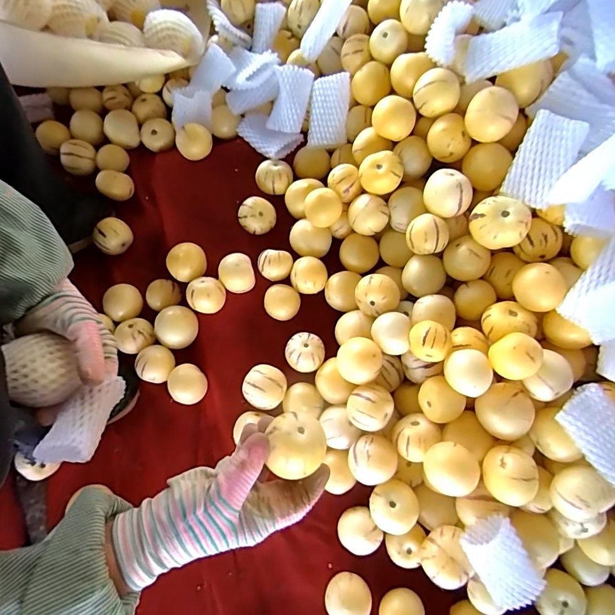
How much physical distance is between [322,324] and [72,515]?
32.1 centimetres

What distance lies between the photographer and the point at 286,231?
21.97 inches

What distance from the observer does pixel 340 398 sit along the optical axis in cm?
47.2

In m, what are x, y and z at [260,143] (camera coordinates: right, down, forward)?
(-0.065, -0.226, 0.553)

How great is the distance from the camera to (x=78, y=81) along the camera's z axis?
555mm

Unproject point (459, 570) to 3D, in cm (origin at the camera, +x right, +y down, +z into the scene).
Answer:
(15.2, 26.2, 40.1)

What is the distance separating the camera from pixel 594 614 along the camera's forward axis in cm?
44.3

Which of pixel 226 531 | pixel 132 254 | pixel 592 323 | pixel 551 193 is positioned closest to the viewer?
pixel 226 531

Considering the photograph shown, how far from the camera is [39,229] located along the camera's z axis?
36.7 centimetres

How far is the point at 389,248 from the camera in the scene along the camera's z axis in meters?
0.52

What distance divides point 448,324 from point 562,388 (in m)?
0.12

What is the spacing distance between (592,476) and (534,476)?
57 mm

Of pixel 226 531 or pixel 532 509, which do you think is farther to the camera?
pixel 532 509

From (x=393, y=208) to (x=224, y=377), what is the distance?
29.9 cm

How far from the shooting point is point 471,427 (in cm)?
44.0

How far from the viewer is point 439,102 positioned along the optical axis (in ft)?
1.49

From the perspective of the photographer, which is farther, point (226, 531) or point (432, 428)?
point (432, 428)

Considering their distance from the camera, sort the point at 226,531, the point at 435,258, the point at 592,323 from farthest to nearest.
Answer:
the point at 435,258, the point at 592,323, the point at 226,531

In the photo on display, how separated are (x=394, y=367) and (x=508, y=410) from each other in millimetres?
129

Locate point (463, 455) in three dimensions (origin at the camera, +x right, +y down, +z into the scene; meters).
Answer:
(0.154, 0.147, 0.398)

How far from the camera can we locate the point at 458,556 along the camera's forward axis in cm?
40.4

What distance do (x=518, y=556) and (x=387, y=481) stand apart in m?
0.14

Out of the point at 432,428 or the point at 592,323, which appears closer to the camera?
the point at 592,323
